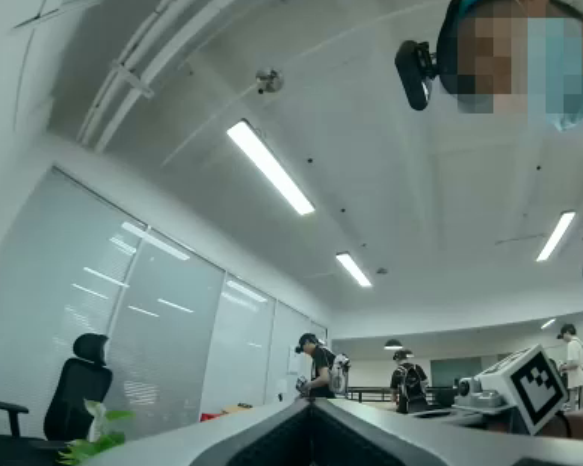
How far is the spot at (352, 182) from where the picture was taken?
321.8cm.
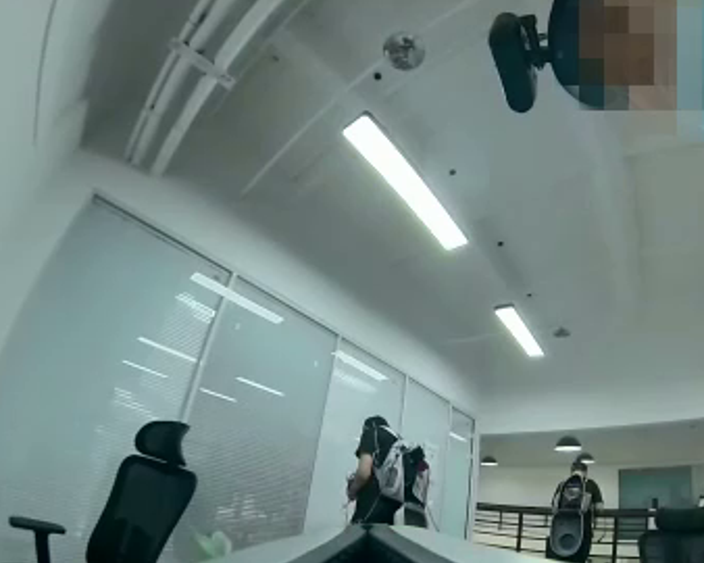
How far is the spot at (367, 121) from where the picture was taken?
176.4cm.
